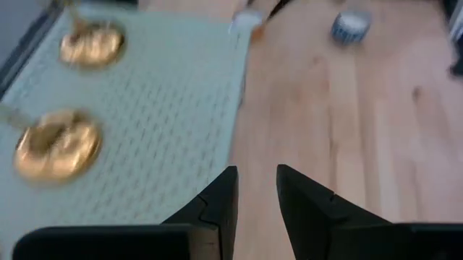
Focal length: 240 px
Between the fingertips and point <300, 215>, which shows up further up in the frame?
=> the fingertips
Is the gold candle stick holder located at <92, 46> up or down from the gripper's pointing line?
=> up
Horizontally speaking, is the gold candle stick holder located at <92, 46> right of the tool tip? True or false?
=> false
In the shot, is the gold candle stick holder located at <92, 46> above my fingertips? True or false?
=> true
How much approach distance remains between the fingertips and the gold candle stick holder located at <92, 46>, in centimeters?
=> 14.2
